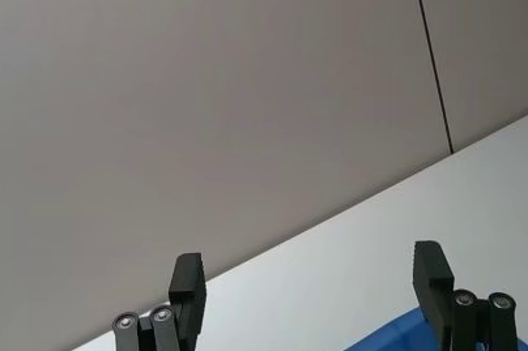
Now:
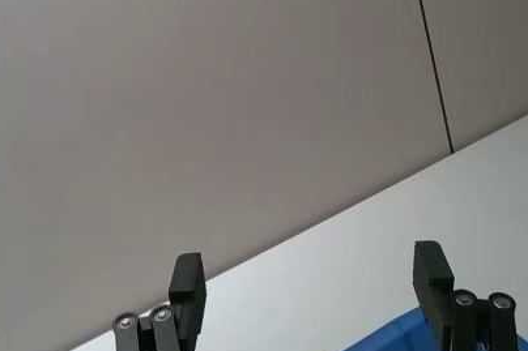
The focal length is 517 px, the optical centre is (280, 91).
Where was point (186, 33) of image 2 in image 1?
[186, 33]
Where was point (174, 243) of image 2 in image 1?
[173, 243]
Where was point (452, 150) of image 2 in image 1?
[452, 150]
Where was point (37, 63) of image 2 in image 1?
[37, 64]
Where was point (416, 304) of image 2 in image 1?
[416, 304]
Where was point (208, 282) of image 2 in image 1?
[208, 282]
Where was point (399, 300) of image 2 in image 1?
[399, 300]
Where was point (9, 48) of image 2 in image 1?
[10, 49]
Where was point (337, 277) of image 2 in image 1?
[337, 277]
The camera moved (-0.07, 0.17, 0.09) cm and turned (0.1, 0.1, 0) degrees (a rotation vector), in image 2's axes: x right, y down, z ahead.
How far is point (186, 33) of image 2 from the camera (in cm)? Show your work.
Match in image 1: (186, 33)
Lens distortion: small
With the camera's turn undone = (186, 33) rotated by (-0.1, -0.1, 0) degrees = (185, 34)
Parallax in x = 185 - 186 = -1 px, too small to triangulate
Depth by eye: about 53.0 cm
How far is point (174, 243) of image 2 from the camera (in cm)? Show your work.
Match in image 1: (173, 243)
Lens distortion: small
With the camera's turn undone = (173, 243) rotated by (-0.1, -0.1, 0) degrees = (172, 244)
Parallax in x = 172 - 174 = -2 px, too small to triangulate
Depth by eye: about 56.7 cm
